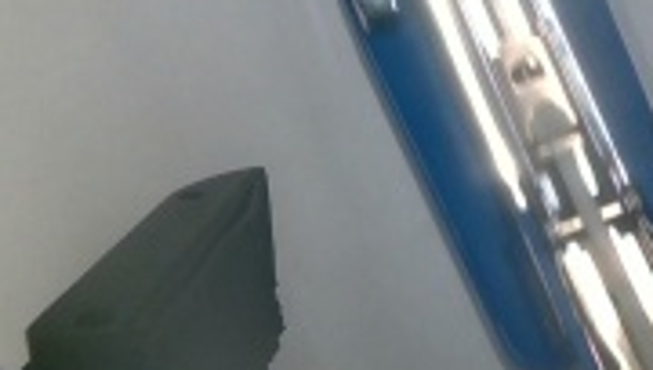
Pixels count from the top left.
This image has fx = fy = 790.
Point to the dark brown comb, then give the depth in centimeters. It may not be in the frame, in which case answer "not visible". not visible
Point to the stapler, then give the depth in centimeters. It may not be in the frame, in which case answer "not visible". [524, 125], 14.8 centimeters
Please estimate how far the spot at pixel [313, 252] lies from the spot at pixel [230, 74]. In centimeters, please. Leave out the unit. 4.8
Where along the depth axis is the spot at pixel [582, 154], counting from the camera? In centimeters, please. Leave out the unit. 14.3
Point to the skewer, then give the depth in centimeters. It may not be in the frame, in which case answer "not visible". not visible
